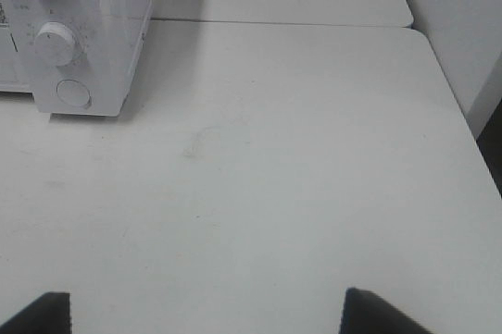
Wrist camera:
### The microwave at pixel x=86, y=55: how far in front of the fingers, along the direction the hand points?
38.4 cm

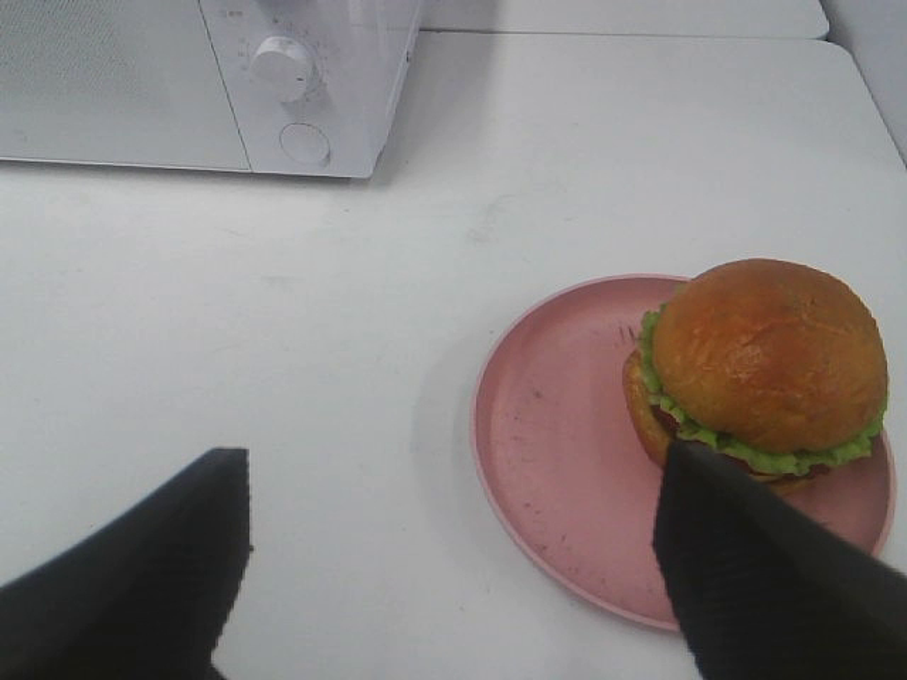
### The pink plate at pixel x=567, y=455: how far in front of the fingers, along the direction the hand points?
22.9 cm

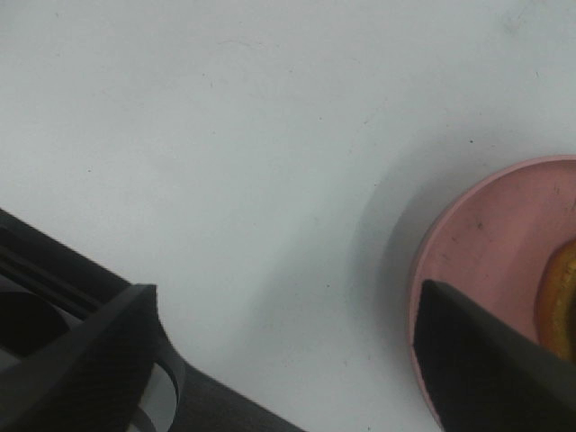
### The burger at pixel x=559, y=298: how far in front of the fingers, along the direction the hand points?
12.7 cm

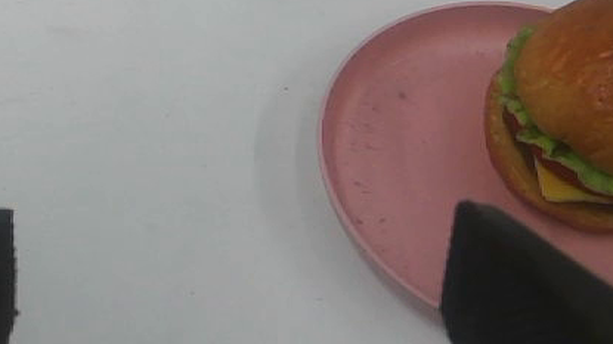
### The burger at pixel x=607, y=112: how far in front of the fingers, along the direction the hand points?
18.5 cm

